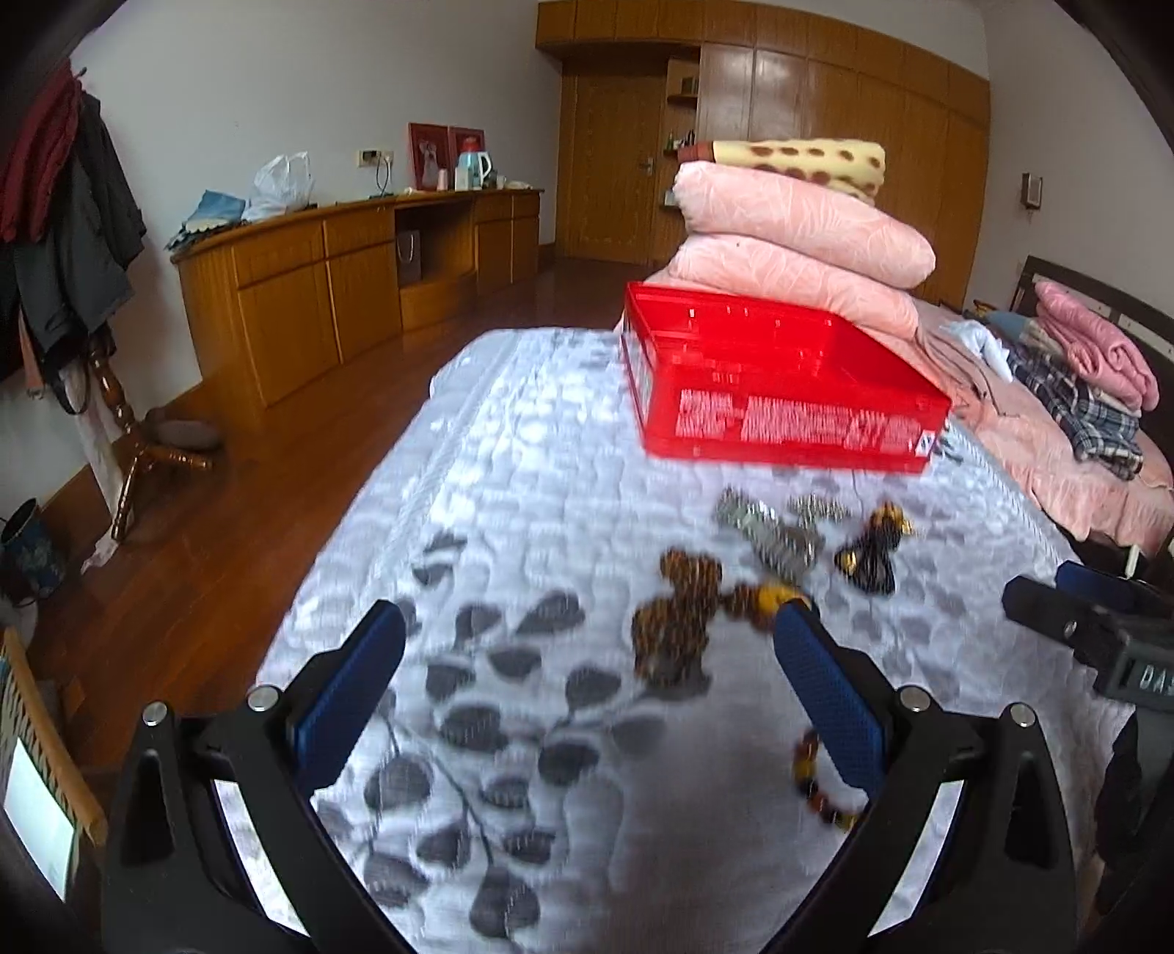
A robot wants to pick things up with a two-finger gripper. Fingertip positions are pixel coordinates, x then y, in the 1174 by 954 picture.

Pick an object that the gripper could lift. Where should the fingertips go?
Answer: [[698, 500], [833, 581]]

